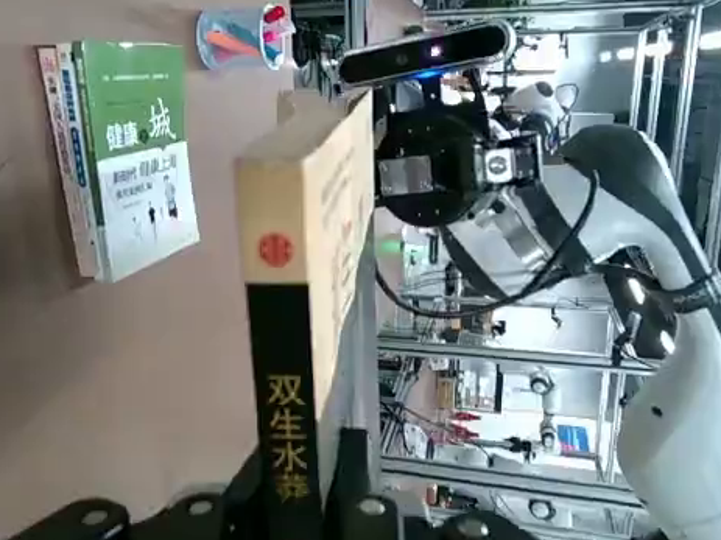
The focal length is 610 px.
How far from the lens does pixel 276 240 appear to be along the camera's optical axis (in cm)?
9.4

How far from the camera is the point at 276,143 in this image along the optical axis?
101mm

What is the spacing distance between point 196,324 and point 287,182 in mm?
822

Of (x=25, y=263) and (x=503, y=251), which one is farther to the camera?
(x=25, y=263)

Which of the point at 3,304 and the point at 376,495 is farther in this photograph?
the point at 3,304

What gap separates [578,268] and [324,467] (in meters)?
0.406

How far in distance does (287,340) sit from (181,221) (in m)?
0.663

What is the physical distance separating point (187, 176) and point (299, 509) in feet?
2.198

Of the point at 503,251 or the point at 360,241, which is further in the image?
the point at 503,251

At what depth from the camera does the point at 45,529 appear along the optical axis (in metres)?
0.102

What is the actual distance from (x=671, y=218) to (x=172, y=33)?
627 mm

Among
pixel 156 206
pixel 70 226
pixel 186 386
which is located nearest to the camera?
pixel 70 226

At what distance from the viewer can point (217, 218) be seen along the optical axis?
0.923 metres

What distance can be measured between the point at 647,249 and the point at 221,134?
64.0 cm

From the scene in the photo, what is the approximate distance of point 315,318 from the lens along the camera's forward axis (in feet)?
0.336

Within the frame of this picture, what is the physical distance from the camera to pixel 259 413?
0.351 feet

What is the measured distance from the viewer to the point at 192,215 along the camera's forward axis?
74.9cm

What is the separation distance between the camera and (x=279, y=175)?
90 mm

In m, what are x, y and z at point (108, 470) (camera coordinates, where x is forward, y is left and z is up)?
(0.690, 0.292, -0.232)

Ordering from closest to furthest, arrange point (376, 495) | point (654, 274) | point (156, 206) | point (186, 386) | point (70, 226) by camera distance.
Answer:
point (376, 495)
point (654, 274)
point (70, 226)
point (156, 206)
point (186, 386)

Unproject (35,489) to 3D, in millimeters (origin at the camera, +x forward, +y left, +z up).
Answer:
(580, 318, -215)

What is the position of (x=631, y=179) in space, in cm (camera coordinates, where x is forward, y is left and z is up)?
(48.6, -21.7, 7.2)

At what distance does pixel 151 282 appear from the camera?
29.84 inches
